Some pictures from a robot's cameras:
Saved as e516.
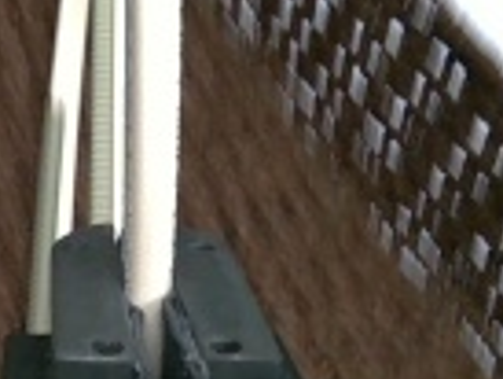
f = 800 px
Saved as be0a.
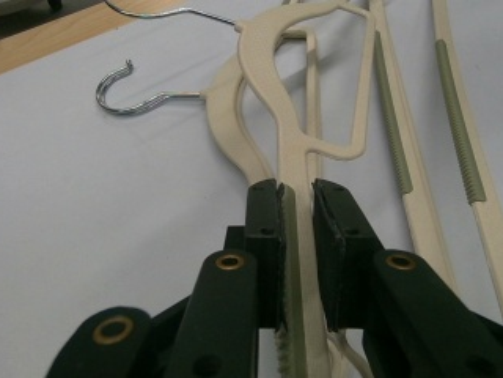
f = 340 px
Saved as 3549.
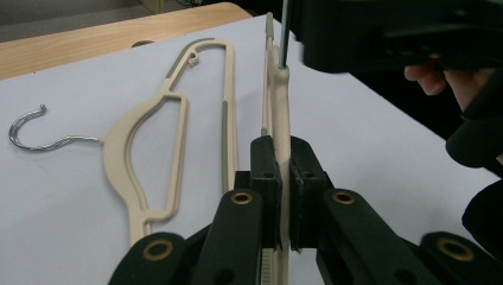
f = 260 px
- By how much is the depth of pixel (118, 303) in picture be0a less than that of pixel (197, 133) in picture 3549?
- 12.6 cm.
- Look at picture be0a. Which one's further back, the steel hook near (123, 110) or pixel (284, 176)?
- The steel hook near (123, 110).
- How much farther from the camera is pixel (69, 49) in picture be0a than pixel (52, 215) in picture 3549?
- 7.8 cm.
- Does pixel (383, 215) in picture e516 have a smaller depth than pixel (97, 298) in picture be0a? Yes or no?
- No.
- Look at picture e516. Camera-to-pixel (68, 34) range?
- 28.1 cm.
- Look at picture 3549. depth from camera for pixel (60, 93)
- 27.6 cm.
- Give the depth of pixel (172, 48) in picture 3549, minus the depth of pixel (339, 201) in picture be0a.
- 27.6 cm.
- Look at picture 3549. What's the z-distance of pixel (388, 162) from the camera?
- 33.2 cm.
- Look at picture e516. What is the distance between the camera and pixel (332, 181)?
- 28.0 cm.
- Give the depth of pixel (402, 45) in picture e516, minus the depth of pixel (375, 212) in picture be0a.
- 7.6 cm.
